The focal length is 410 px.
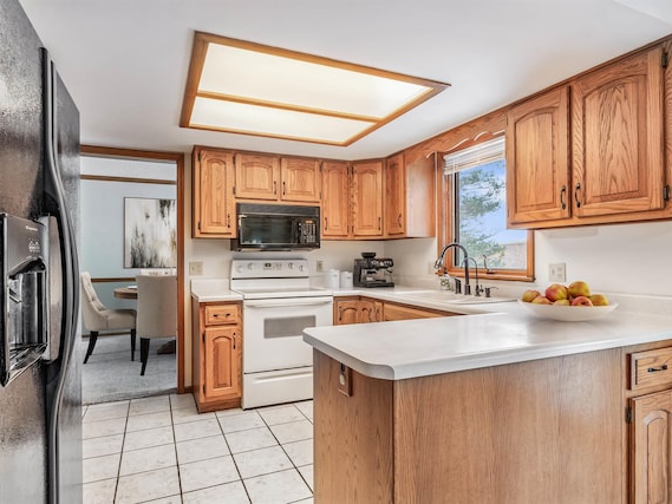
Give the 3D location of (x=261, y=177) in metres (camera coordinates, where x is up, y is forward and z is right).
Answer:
(0.66, 3.63, -0.66)

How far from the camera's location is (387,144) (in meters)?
3.46

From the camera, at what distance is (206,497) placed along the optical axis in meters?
2.05

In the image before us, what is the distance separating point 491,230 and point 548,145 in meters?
0.98

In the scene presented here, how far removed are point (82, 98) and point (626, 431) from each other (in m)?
3.13

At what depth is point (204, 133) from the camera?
3.08 meters

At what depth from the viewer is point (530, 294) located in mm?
1892

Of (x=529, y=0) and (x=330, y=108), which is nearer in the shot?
(x=529, y=0)

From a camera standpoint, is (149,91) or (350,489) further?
(149,91)

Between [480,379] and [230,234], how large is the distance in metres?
2.72

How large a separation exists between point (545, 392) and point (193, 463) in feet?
6.56

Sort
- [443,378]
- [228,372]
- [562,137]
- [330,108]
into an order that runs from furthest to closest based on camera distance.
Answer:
[228,372], [330,108], [562,137], [443,378]

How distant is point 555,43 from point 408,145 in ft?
5.73

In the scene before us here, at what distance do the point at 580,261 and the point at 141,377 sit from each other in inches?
154

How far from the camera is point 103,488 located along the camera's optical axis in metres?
2.14

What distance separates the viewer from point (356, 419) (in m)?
1.27

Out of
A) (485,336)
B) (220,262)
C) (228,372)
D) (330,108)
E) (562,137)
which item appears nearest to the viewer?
(485,336)

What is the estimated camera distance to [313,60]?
1.93 metres

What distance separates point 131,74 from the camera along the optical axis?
210 cm

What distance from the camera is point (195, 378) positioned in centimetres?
343

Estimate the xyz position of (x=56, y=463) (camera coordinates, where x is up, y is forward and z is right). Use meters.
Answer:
(-0.56, 1.09, -0.75)

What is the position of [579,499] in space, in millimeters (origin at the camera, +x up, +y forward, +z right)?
(-857, 1408, 840)

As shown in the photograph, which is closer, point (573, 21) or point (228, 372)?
point (573, 21)
